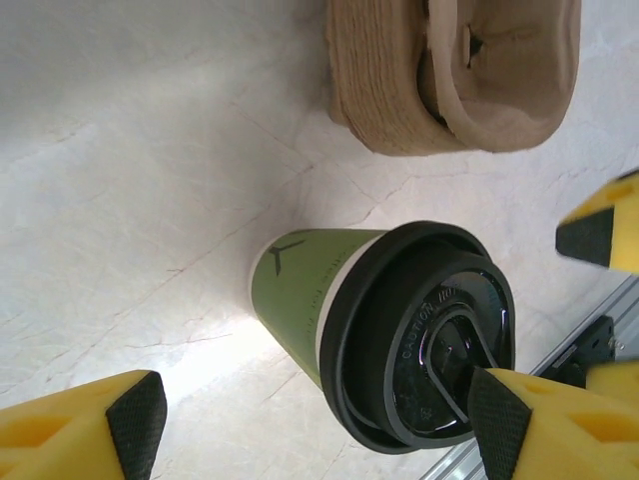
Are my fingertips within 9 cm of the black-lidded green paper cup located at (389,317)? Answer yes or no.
Yes.
